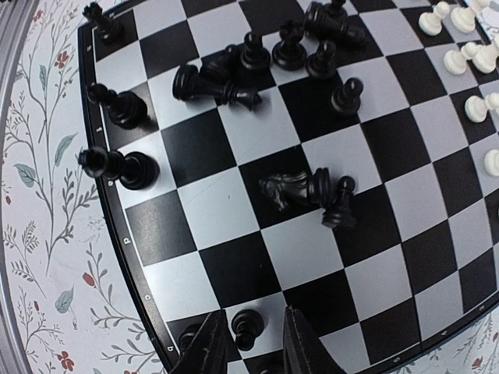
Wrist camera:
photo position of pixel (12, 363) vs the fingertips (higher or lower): lower
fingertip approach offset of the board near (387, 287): 0.020 m
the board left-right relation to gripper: right
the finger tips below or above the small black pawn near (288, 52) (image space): below
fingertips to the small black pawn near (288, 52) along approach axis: 0.071 m
